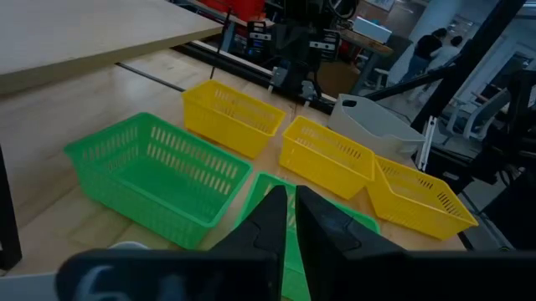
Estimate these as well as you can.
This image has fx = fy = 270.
If the gripper were to line up with the green basket at x=153, y=171, would it shift left or right? Reply in plain English. From what I can see, left.
From the tips of the fingers, how far forward along the approach axis is the green basket at x=153, y=171? Reply in plain English. Close to 20.3 cm.
How far must I translate sideways so my jaws align with the yellow basket at x=239, y=124? Reply in plain English. Something like 5.6 cm to the left.
